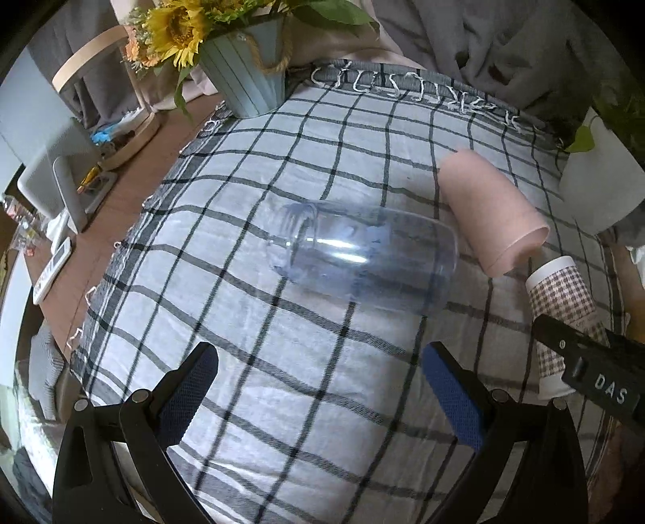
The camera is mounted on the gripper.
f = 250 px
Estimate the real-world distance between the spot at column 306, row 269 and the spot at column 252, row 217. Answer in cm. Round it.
11 cm.
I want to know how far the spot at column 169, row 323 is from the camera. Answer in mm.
200 mm.
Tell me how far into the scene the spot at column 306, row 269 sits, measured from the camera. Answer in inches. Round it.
6 in.
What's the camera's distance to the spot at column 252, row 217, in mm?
235 mm.
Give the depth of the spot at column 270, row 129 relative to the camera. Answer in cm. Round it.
30 cm.
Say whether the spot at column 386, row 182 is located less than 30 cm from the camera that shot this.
Yes.
